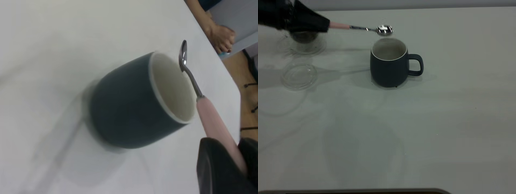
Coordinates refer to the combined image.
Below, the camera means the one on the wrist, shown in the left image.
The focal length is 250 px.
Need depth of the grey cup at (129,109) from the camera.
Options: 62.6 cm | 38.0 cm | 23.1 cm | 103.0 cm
23.1 cm
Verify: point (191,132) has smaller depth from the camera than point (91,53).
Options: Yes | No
No
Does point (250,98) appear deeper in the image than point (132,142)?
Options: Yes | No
Yes
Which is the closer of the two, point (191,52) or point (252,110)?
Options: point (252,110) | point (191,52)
point (191,52)
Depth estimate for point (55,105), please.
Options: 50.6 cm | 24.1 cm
24.1 cm
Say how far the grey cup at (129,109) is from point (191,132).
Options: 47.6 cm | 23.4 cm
23.4 cm
